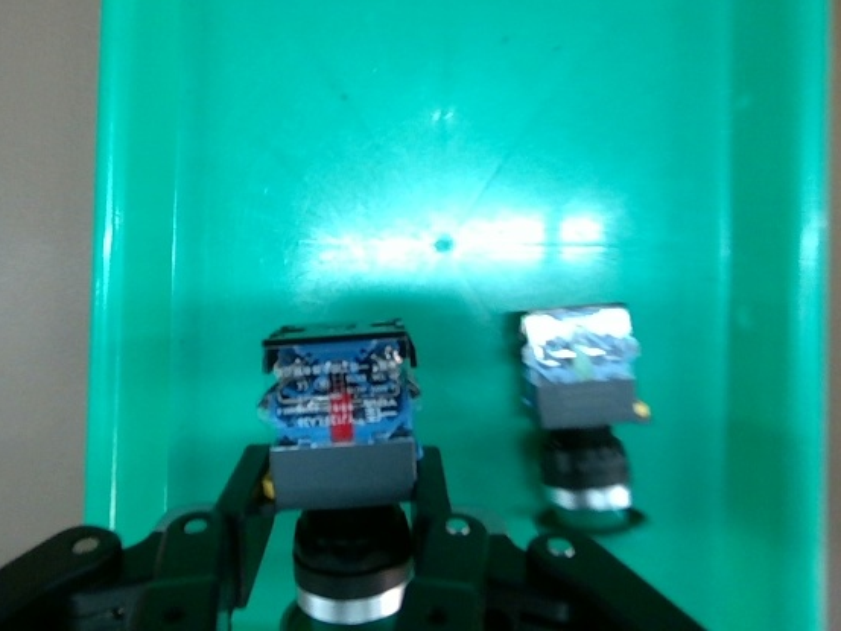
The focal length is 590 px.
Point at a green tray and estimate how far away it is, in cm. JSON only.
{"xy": [449, 117], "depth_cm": 22.5}
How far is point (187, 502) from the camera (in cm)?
22.7
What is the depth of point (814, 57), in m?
0.20
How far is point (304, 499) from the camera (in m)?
0.13
